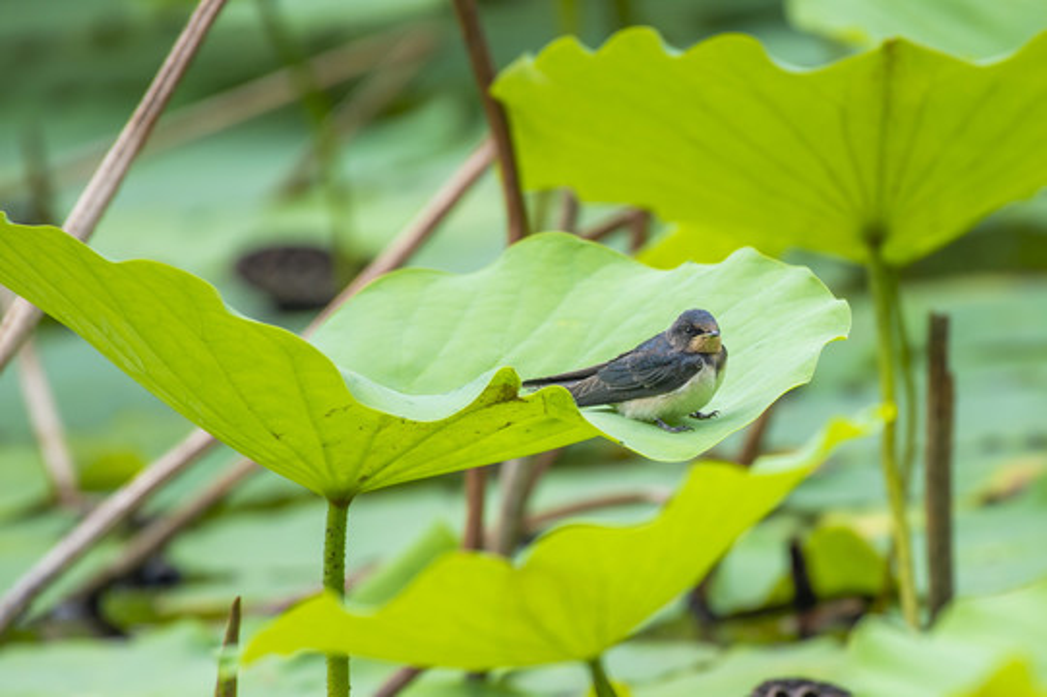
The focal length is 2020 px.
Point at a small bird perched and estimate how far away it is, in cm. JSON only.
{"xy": [657, 374], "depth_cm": 128.2}
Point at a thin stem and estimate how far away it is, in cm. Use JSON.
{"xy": [891, 440], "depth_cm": 156.9}
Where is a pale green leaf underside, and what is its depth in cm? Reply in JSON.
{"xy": [558, 577], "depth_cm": 109.2}
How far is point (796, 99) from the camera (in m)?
1.454
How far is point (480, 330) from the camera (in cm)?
138.3
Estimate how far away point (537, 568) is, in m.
1.080
